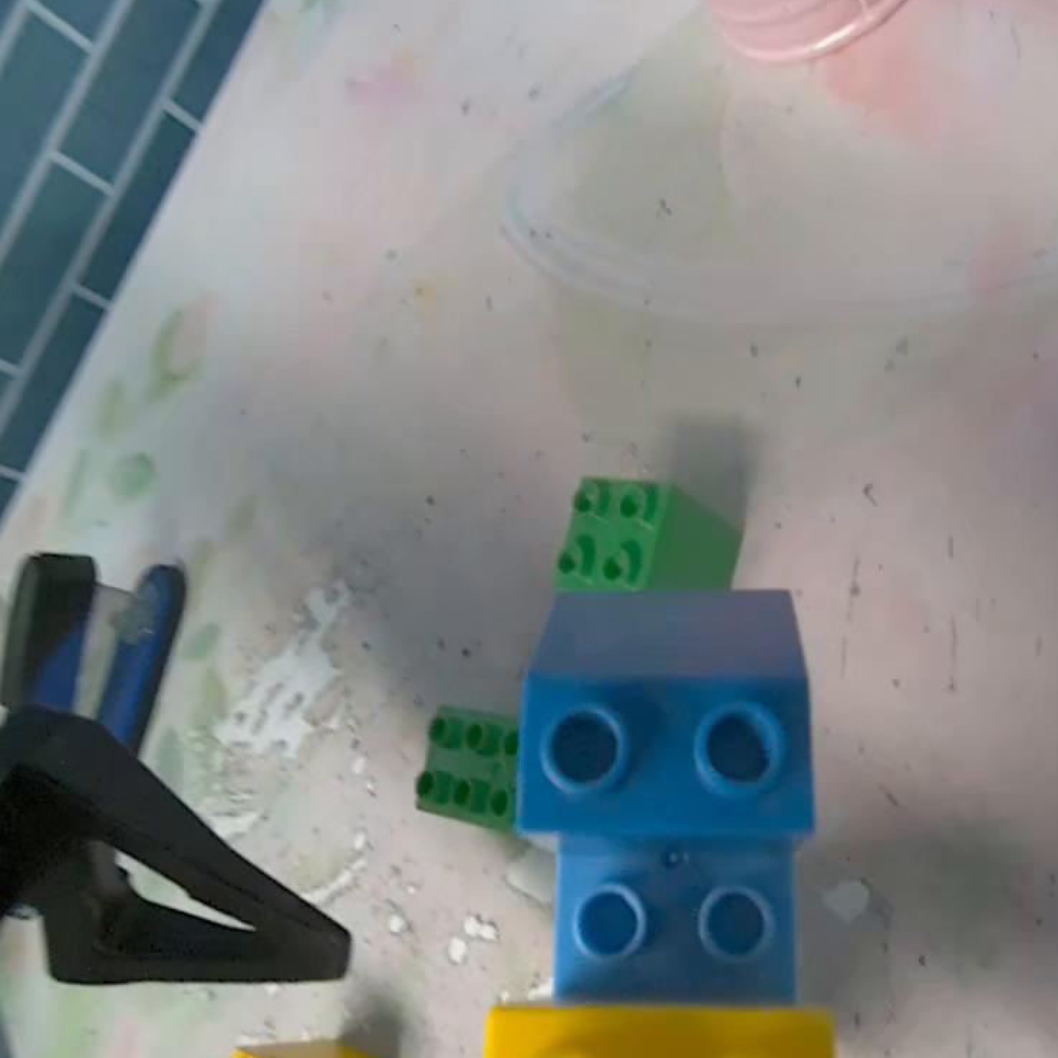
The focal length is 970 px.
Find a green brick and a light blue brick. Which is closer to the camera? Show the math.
Green brick: at (643, 543), depth ≈ 25.6 cm
Light blue brick: at (663, 679), depth ≈ 8.9 cm
Comparison: 8.9 < 25.6
Answer: light blue brick
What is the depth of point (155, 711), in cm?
45.0
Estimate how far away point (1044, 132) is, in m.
0.27
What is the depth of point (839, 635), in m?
0.26
